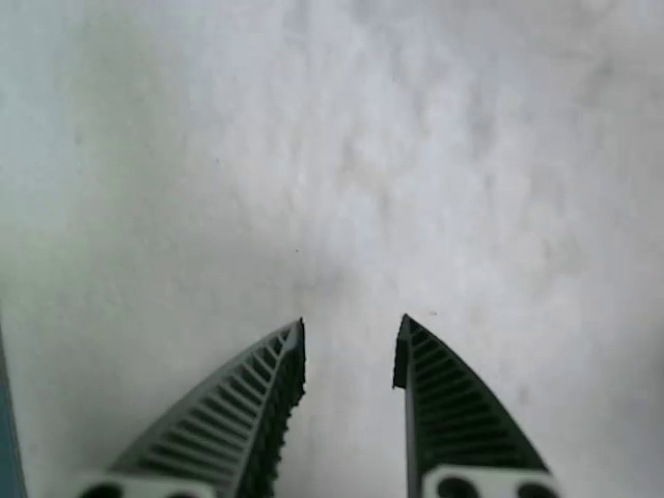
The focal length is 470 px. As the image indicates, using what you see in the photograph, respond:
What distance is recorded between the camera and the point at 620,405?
0.462ft

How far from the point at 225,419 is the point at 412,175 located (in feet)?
0.309

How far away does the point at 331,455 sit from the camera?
0.160 meters

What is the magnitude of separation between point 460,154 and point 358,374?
79 mm

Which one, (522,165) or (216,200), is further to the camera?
(216,200)

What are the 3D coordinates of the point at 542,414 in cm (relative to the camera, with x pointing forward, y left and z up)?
(14.5, -6.5, -5.1)

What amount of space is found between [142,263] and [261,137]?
0.063 metres

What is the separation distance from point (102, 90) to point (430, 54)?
11.7 cm

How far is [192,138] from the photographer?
16.5cm

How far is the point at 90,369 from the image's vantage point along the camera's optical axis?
0.177m

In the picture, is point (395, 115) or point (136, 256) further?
point (136, 256)

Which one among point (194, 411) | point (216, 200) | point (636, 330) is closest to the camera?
point (194, 411)

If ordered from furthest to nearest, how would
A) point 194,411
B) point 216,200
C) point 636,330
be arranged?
point 216,200 → point 636,330 → point 194,411

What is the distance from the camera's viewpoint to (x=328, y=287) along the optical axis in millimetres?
157

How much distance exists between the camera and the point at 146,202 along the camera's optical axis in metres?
0.169

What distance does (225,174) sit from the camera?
16.3 centimetres

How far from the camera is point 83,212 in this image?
0.175 m

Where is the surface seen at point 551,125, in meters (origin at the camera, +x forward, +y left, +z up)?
(0.142, -0.066, 0.038)

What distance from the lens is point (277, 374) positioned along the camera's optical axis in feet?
0.343

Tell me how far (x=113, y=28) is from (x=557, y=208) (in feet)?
0.537

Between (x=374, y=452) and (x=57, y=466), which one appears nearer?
(x=374, y=452)

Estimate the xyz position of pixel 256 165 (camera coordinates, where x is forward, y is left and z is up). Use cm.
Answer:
(16.1, 2.6, 2.9)
